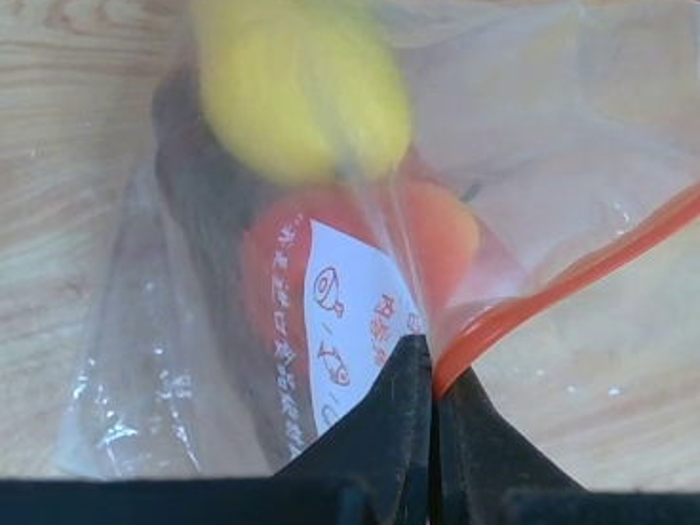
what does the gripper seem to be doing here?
opening or closing a zip bag

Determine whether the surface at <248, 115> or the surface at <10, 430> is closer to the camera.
The surface at <248, 115>.

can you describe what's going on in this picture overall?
a clear plastic bag with a colored strip along its edge lies on a light wood-grain surface. inside are a yellow rounded item, a reddish-orange one and something dark, and there's red and white printing with chinese characters and little food drawings. a dark gripper at the bottom is closed around the strip.

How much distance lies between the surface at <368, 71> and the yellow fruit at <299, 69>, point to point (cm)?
2.5 centimeters.

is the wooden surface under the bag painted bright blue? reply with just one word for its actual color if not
tan

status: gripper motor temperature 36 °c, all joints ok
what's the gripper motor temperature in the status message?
the gripper motor temperature is 36 °c.

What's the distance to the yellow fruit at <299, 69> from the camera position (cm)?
26.6 centimeters.

